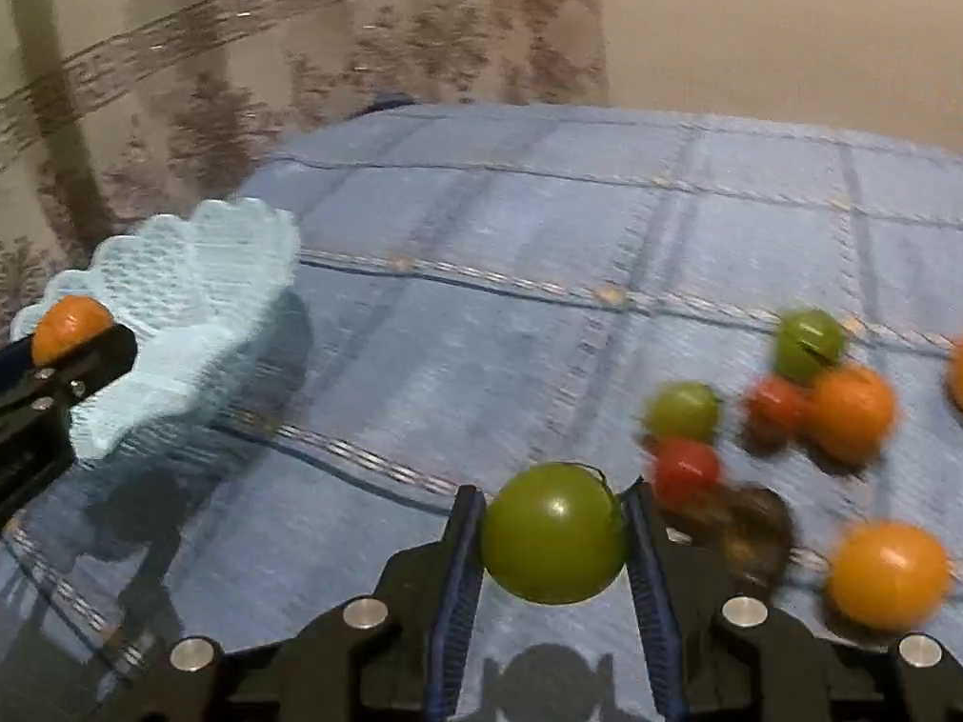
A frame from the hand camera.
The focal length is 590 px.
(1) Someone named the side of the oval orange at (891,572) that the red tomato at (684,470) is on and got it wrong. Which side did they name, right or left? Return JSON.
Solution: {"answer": "right"}
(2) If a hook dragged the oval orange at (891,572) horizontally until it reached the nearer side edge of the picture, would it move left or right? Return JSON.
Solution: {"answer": "right"}
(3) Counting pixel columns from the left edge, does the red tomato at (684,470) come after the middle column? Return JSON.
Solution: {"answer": "yes"}
